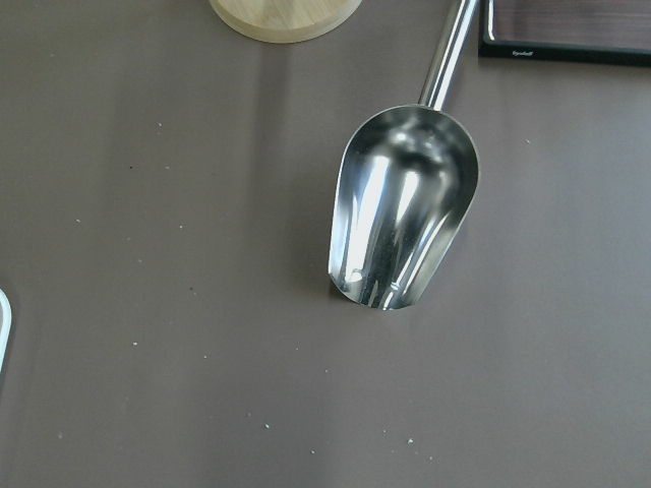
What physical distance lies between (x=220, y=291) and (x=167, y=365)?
6.7 centimetres

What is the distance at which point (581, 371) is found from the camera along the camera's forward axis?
33.7 centimetres

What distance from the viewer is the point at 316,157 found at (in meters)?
0.383

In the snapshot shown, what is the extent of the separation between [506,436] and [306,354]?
0.499 ft

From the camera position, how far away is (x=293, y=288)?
0.361m

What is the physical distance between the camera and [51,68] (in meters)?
0.414

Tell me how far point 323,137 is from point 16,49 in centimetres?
29.2

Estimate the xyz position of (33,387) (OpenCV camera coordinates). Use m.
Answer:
(-0.224, 0.111, 0.357)

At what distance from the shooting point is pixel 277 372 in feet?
1.145

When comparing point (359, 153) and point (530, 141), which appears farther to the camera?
point (530, 141)

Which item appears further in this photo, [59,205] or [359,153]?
[59,205]

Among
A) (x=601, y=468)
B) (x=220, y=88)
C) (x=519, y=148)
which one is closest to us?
(x=601, y=468)

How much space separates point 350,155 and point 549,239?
0.165 meters

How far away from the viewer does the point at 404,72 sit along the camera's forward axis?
39.4cm

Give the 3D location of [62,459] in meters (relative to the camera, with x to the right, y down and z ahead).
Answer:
(-0.194, 0.160, 0.345)

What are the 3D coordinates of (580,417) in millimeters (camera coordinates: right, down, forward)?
(179, 123, 330)

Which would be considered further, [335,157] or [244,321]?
[335,157]

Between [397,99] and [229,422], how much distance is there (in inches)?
11.23

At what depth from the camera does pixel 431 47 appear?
0.397m

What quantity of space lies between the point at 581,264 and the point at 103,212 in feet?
1.234

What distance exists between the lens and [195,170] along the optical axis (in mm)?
386

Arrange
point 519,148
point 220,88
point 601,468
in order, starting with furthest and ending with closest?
point 220,88
point 519,148
point 601,468

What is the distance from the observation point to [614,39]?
381 millimetres
